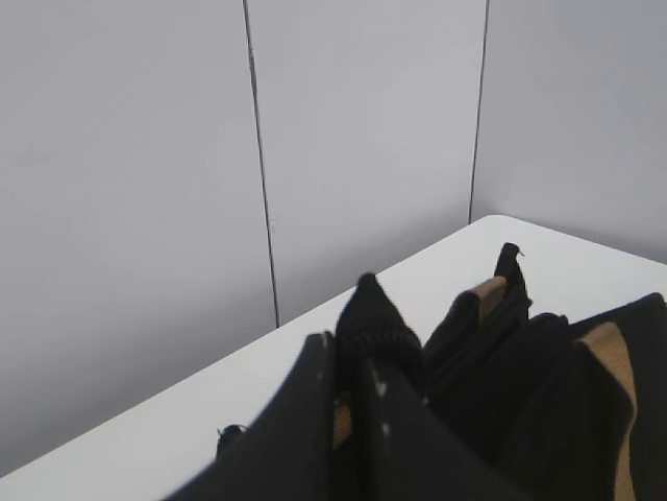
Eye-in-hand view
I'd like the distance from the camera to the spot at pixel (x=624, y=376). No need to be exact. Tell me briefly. Looks like 26 centimeters.
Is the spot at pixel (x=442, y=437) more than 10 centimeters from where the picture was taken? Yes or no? No.
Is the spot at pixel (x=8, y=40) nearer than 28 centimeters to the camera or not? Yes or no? No.
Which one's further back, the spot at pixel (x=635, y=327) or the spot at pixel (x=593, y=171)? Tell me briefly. Looks like the spot at pixel (x=593, y=171).
